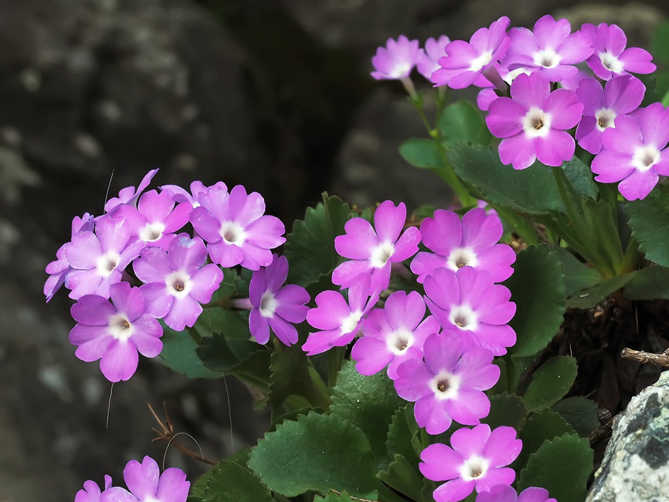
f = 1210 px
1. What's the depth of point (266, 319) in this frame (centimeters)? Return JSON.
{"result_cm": 33.5}
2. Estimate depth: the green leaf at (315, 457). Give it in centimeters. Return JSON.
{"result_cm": 33.1}
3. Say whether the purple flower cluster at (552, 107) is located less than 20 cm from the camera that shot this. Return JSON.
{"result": false}
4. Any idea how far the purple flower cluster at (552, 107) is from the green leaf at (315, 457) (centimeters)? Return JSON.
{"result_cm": 11.3}
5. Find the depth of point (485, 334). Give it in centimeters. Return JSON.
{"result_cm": 30.1}
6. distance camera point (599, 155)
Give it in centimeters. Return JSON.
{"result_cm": 31.6}
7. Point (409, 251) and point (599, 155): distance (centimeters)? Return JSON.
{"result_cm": 5.5}
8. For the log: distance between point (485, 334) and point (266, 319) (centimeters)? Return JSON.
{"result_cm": 6.7}
